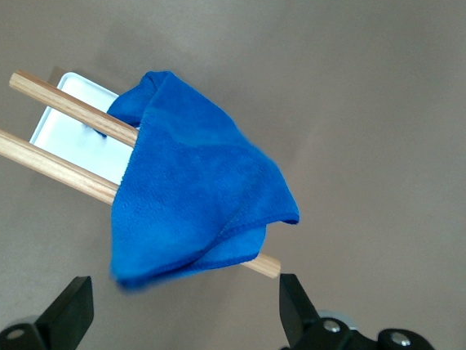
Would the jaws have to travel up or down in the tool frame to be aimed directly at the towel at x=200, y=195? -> up
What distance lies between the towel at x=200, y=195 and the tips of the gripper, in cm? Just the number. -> 5.9
